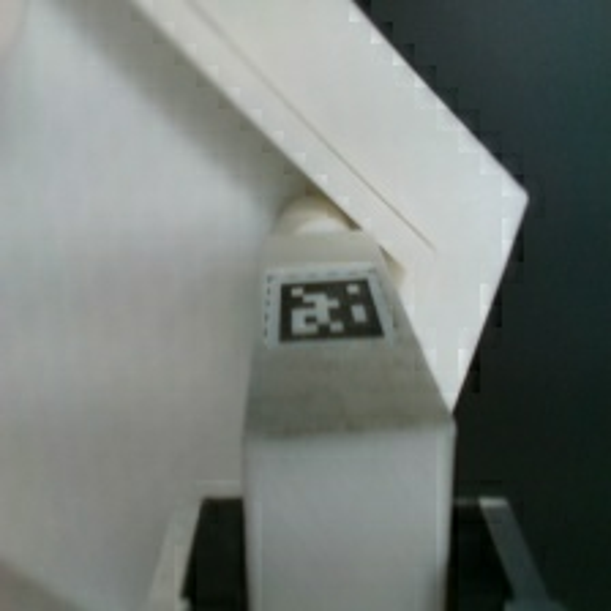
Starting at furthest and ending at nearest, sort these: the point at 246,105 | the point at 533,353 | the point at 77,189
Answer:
1. the point at 533,353
2. the point at 77,189
3. the point at 246,105

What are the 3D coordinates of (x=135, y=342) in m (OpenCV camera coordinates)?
(-0.061, 0.008, 0.151)

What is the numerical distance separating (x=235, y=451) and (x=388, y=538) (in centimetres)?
10.4

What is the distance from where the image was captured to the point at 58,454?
0.510ft

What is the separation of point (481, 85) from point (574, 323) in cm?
6.5

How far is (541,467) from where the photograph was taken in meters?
0.17

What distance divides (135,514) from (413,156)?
0.404 feet

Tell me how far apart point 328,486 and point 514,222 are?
8.9cm

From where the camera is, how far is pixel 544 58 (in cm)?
14.7

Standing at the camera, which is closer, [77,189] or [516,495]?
[77,189]

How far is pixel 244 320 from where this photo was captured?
0.501 feet

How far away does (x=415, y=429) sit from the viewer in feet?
0.20

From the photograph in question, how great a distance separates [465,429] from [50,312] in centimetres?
15.2

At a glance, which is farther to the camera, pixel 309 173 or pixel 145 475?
pixel 145 475

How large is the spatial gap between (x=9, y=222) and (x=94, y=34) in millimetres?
45

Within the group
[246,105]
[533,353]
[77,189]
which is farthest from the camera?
[533,353]

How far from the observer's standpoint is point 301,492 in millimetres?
63

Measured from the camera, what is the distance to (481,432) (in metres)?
0.17

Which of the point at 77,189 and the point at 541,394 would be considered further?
the point at 541,394

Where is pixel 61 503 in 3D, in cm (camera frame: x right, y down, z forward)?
(-9.1, 4.2, 15.9)

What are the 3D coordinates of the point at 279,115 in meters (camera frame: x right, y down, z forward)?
(-0.008, -0.028, 0.114)

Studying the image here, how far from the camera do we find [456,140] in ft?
0.39

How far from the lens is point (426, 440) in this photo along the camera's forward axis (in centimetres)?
6.2
